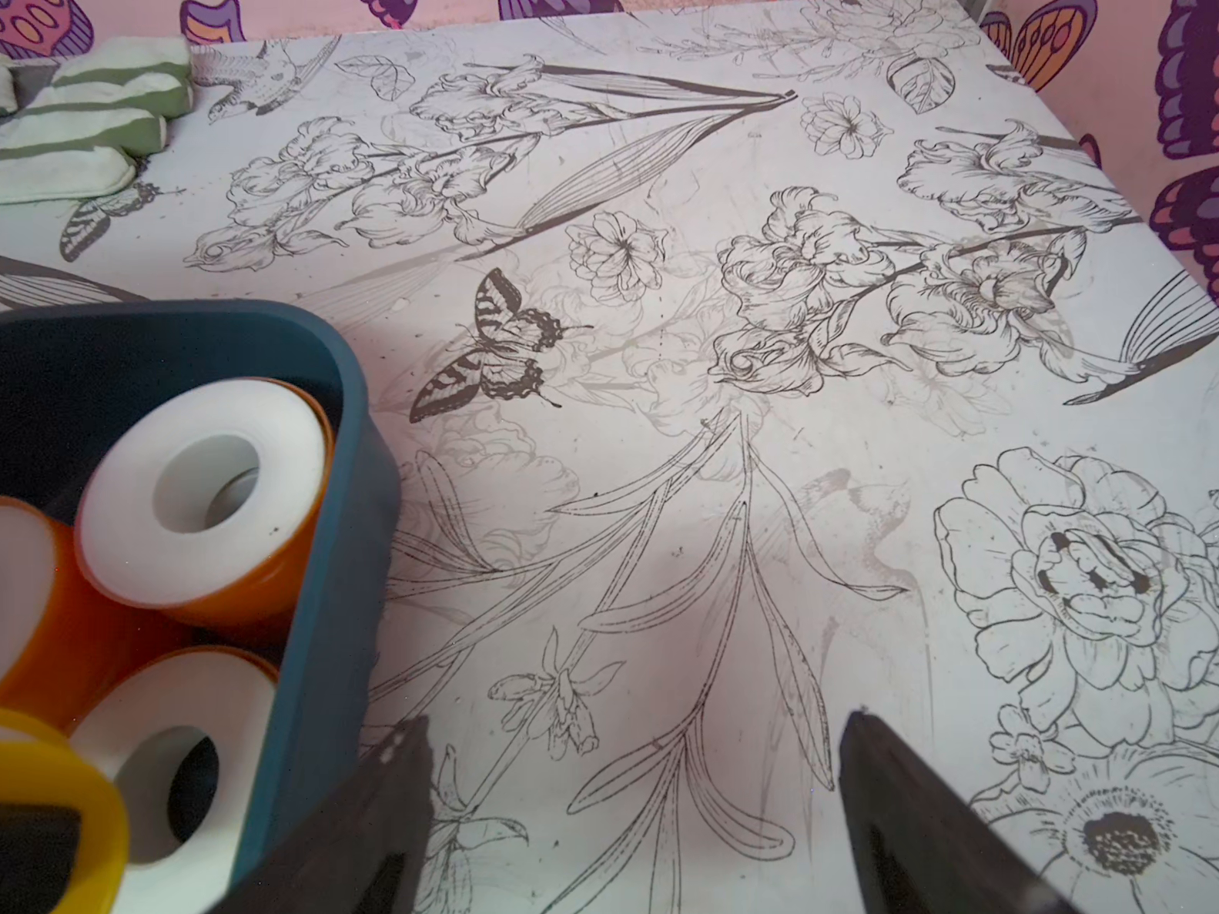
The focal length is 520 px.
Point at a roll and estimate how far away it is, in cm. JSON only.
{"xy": [199, 505], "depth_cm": 16.6}
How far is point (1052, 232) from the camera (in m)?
0.288
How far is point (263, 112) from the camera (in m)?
0.341
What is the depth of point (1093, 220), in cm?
29.2
